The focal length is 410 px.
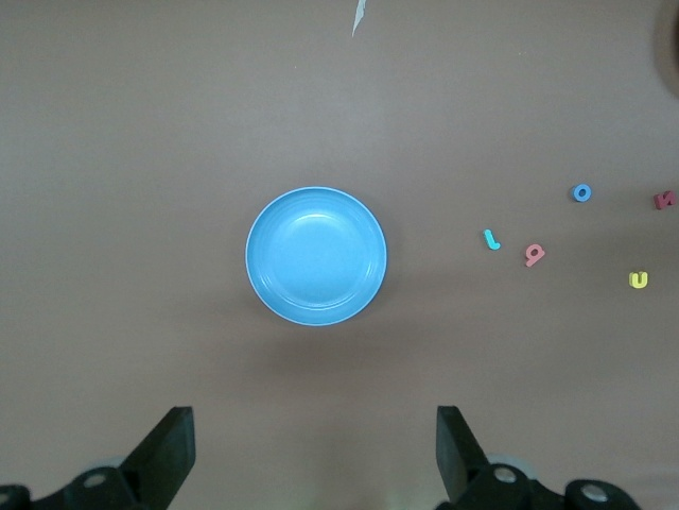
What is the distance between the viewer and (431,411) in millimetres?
644

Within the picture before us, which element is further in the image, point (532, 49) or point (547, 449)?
point (547, 449)

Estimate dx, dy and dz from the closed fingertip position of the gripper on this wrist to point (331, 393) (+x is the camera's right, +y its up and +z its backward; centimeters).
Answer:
(-0.7, -14.4, -47.0)

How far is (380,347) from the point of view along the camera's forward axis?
24.61 inches

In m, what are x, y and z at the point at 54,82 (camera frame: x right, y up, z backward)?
(-0.388, 0.239, -0.549)

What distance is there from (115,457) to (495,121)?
76.6cm

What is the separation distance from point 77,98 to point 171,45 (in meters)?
0.147

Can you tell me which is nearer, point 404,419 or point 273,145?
point 273,145

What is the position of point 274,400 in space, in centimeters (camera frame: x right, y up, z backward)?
(-10.6, -21.6, -63.3)

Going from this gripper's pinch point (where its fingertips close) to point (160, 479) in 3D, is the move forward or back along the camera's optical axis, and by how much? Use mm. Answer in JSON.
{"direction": "back", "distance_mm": 41}

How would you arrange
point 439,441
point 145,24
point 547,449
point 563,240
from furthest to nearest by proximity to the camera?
point 547,449, point 563,240, point 145,24, point 439,441

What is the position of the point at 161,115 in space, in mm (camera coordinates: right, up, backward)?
(-248, 198, -560)

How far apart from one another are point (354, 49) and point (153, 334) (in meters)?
0.499

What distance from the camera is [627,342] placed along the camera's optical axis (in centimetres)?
63.7

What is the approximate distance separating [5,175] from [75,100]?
14.6cm

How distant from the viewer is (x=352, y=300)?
59.6cm

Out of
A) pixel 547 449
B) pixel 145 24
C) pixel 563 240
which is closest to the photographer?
pixel 145 24

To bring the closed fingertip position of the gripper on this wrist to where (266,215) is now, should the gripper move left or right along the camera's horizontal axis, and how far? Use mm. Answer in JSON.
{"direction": "left", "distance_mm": 95}

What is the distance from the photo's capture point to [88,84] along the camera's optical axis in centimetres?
55.1

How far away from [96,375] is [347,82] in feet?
1.863

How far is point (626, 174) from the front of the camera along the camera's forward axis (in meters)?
0.595

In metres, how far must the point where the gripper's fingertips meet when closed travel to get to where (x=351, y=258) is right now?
0.436

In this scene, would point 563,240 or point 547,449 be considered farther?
point 547,449

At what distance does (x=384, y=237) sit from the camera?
1.878 feet

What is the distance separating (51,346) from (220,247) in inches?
11.74

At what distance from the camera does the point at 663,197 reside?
599 mm

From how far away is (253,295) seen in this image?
0.606 meters
